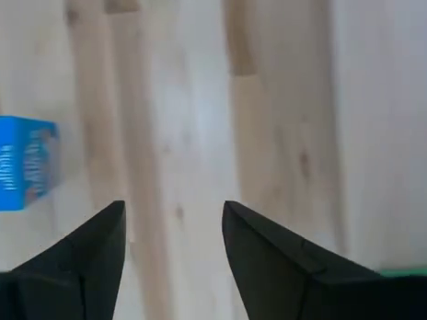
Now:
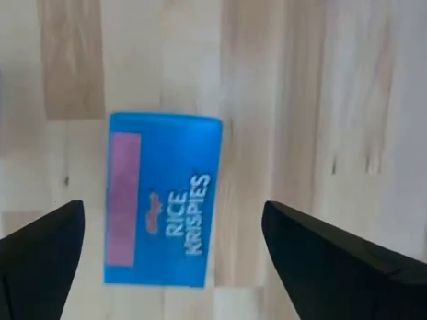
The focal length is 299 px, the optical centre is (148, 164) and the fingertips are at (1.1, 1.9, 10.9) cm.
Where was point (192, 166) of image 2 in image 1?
[0, 141]
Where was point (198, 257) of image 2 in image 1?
[12, 191]
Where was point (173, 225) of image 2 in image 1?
out of view
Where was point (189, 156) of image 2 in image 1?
out of view
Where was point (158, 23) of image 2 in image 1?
[31, 66]
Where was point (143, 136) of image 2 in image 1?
out of view
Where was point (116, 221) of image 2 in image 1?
out of view
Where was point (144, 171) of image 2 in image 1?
out of view
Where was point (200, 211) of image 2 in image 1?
[9, 165]
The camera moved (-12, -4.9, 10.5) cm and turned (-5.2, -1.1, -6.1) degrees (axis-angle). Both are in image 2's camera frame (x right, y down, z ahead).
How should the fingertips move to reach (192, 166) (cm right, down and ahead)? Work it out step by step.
Same point in image 1: (0, 141)
Lens distortion: small
Without the rotation = (0, 141) rotated by (5.2, 1.1, 6.1) degrees = (10, 98)
Shift in x = 10 - 192 = -182 px
Pixels from centre = 10 - 148 = -138 px
Depth = (focal length · move right - pixels from centre · move ahead) / shift = (299 · (-12) - (-138) · 10.5) / (-182) = (-3588 - (-1449)) / (-182) = -2139 / (-182) = 11.8 cm
Right of the camera = (x - centre x) · depth / focal length = (192 - 148) · 11.8 / 299 = 1.7 cm
Down from the camera = (y - centre y) · depth / focal length = (166 - 164) · 11.8 / 299 = 0.1 cm
Offset = (right, down, depth) - fingertips = (1.7, 0.1, 11.8) - (1.1, 1.9, 10.9) = (0.6, -1.8, 0.9) cm
Between the fingers? maybe
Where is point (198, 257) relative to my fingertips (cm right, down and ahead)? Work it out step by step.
Same point in image 1: (12, 191)
Lens distortion: small
Without the rotation = (12, 191) rotated by (5.2, 1.1, 6.1) degrees = (18, 150)
Shift in x = 18 - 198 = -180 px
Pixels from centre = 18 - 148 = -130 px
Depth = (focal length · move right - pixels from centre · move ahead) / shift = (299 · (-12) - (-130) · 10.5) / (-180) = (-3588 - (-1365)) / (-180) = -2223 / (-180) = 12.3 cm
Right of the camera = (x - centre x) · depth / focal length = (198 - 148) · 12.3 / 299 = 2.1 cm
Down from the camera = (y - centre y) · depth / focal length = (257 - 164) · 12.3 / 299 = 3.8 cm
Offset = (right, down, depth) - fingertips = (2.1, 3.8, 12.3) - (1.1, 1.9, 10.9) = (1.0, 1.9, 1.4) cm
Between the fingers? no
